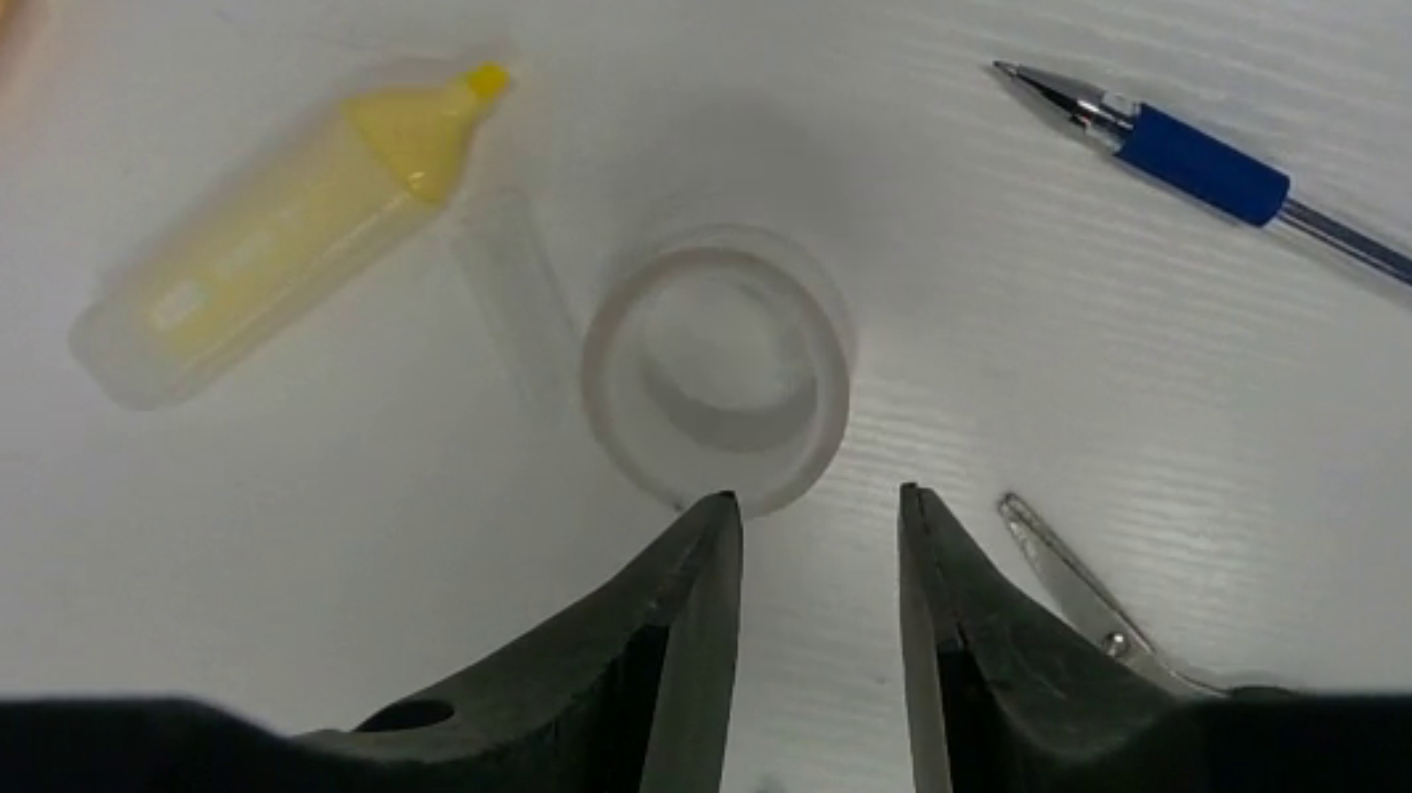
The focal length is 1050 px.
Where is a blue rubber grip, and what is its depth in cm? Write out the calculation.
Pixel: (1163, 149)
Edges: (1130, 131), (1280, 206)
Apparent span = sqrt((1280 - 1130)^2 + (206 - 131)^2) = 168 px
True span ≈ 3.0 cm
Depth = focal length * true span / apparent span = 1050 * 3.0 / 168 = 18.8 cm
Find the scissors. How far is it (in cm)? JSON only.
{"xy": [1089, 600], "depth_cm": 21.8}
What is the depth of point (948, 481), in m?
0.212
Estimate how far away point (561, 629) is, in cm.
9.4
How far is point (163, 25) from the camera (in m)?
0.188
